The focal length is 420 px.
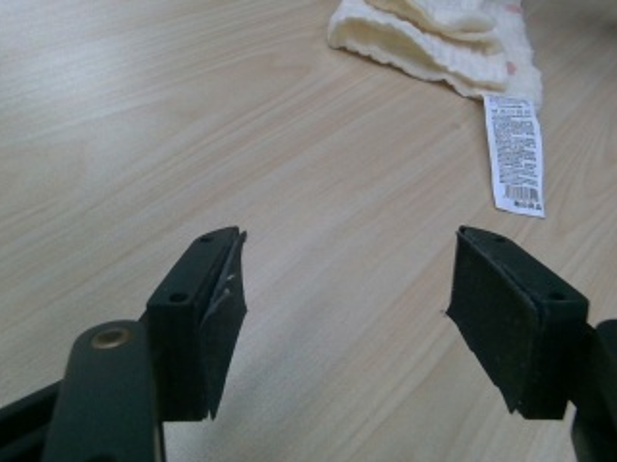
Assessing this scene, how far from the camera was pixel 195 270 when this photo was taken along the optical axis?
79mm

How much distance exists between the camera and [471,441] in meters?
0.14

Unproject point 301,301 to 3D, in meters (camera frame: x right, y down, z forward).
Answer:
(-0.003, 0.027, 0.161)

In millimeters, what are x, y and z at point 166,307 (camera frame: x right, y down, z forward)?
(-23, 12, 68)

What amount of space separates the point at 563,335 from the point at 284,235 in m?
0.12

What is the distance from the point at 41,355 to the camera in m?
0.13

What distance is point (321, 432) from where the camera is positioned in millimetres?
136

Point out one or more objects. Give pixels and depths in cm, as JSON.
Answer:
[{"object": "cloth", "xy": [434, 37], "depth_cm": 28.3}]

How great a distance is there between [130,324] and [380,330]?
0.362 ft

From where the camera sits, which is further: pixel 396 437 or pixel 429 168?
pixel 429 168

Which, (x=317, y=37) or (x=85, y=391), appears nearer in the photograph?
(x=85, y=391)

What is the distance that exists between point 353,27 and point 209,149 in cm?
13.1

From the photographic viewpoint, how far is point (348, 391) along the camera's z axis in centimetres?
14.5

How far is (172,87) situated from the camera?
0.22 meters

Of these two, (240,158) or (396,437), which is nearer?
(396,437)

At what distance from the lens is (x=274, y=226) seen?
0.18 m

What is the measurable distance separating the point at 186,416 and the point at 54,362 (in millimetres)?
86

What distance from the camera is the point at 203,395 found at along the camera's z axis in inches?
2.82
